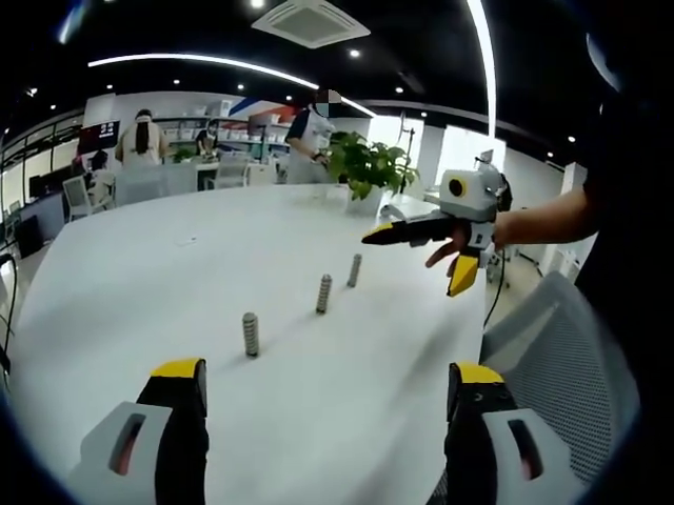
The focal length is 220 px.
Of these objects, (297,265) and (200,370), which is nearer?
(200,370)

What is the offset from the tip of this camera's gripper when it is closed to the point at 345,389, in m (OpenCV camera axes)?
(0.009, 0.071, 0.080)

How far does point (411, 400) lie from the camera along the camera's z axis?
18.8cm

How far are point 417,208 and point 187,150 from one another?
3.204 m

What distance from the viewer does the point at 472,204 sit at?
0.233m

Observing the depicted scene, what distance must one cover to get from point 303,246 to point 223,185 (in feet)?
8.679

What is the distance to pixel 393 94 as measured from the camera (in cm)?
388.0

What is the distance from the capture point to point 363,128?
16.217ft

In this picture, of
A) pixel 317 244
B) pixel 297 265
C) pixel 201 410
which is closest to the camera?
pixel 201 410

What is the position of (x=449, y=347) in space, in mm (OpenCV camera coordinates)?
(160, 121, 263)

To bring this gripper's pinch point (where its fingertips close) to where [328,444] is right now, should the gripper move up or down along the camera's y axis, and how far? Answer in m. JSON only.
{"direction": "down", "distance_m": 0.096}

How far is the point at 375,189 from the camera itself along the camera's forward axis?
0.831m

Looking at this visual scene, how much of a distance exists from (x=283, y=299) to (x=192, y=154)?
11.396 ft

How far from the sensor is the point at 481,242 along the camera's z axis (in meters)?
0.225

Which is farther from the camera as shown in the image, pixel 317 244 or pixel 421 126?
pixel 421 126

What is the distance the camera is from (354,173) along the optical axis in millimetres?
799

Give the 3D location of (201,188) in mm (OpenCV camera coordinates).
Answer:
(-1812, -985, 2558)

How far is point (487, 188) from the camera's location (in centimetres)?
22.2

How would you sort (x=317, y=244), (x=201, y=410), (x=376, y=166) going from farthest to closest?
(x=376, y=166), (x=317, y=244), (x=201, y=410)

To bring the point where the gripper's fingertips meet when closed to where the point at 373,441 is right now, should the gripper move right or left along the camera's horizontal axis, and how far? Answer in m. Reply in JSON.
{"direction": "right", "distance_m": 0.031}

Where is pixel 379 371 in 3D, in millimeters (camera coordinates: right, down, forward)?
(51, 124, 222)

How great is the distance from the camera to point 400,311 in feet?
1.077

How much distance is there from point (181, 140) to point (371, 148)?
186.26 inches

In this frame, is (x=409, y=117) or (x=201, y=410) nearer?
(x=201, y=410)

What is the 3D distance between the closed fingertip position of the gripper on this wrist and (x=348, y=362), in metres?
0.127

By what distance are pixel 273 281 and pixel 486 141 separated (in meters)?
5.379

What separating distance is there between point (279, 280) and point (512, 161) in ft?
17.472
